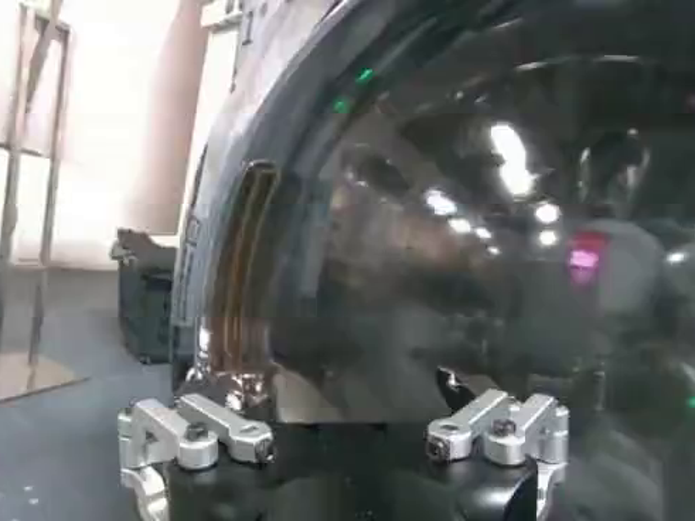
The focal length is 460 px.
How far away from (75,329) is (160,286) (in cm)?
57.5

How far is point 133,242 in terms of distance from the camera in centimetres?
153.8

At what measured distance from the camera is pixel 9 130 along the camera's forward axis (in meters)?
1.218

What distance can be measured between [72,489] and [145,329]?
2.112 feet

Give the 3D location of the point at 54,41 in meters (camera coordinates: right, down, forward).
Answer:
(-0.849, -0.634, 1.273)

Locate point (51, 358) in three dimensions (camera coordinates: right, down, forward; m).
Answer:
(-0.961, 0.319, 1.418)

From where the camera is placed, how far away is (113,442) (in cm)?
106.1

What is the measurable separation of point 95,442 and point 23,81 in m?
0.997

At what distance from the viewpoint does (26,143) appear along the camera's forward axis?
1.264 metres

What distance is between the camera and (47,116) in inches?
51.04

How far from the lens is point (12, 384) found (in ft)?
3.888

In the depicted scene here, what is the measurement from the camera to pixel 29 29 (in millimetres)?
1208

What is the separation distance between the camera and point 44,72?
4.155 feet

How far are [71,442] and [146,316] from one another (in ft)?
1.643

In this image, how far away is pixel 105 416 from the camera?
1159 mm

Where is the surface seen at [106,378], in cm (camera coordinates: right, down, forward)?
(-75.1, 36.8, 137.8)

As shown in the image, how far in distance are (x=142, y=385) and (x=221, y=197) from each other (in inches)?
49.81
